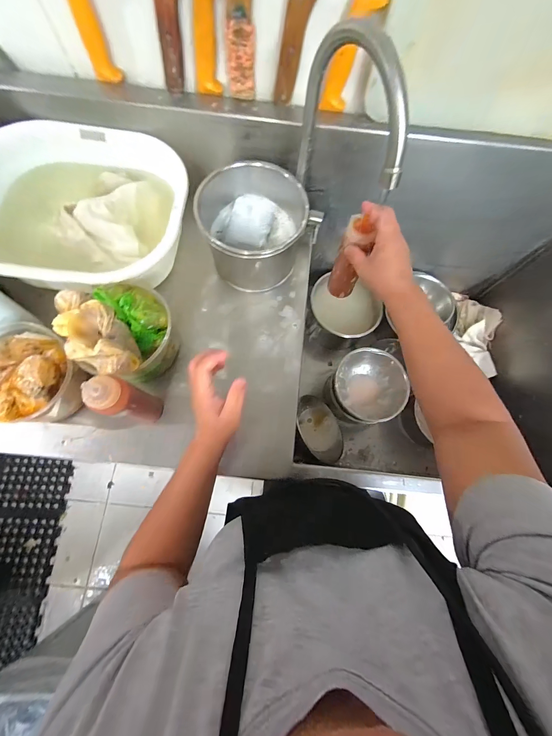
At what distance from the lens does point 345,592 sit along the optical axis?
214mm

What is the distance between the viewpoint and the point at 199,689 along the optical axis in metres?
0.168

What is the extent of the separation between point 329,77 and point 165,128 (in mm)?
346

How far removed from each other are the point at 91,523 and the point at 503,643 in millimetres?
1367

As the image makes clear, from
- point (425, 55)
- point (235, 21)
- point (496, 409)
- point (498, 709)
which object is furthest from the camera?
point (425, 55)

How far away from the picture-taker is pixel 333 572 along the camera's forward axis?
0.231m

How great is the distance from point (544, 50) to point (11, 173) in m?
0.854

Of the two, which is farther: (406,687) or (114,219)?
(114,219)

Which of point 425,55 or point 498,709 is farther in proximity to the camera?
point 425,55

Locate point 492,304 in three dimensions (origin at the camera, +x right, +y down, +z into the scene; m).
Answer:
(0.596, -0.174, 0.773)

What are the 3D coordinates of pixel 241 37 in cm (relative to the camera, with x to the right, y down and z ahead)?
(-4.7, -45.1, 38.4)

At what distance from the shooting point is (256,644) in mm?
186

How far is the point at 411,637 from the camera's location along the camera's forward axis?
0.177 meters

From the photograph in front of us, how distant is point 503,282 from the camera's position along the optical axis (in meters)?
0.734

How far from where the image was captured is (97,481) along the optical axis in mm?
1153

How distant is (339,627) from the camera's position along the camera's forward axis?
193 mm

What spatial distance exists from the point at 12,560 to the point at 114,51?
1540mm

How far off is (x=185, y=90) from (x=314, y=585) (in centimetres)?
69.1

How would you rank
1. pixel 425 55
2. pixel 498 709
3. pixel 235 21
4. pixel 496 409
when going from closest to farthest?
pixel 498 709 → pixel 496 409 → pixel 235 21 → pixel 425 55

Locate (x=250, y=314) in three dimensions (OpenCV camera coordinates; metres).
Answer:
(-0.048, -0.098, 0.521)

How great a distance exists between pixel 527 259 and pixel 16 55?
105.5 centimetres

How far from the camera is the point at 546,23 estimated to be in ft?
1.224

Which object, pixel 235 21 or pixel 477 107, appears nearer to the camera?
pixel 235 21
